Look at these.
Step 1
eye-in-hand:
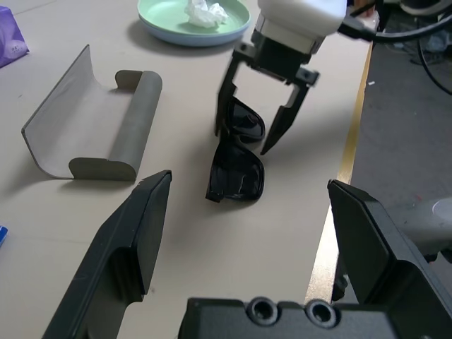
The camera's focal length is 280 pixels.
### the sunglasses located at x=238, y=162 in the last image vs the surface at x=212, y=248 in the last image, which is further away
The sunglasses located at x=238, y=162 in the last image sits farther back.

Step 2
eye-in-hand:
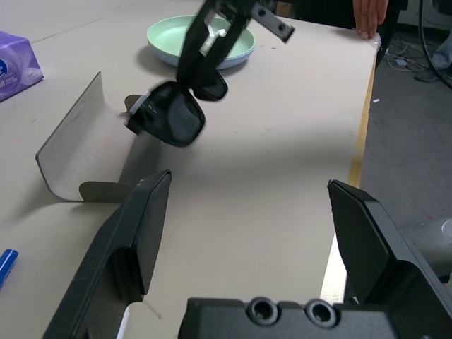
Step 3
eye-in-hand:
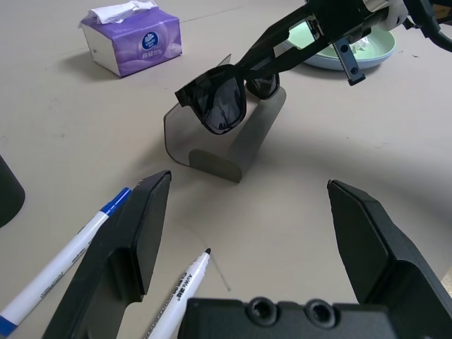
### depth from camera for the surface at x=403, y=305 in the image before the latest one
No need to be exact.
8 centimetres.

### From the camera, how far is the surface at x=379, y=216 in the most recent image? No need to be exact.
Around 9 centimetres.

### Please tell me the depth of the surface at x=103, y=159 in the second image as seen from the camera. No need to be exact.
Approximately 31 centimetres.

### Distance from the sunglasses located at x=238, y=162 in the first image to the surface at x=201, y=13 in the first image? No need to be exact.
34 centimetres

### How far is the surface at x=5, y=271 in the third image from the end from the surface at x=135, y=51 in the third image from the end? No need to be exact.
About 35 centimetres apart.

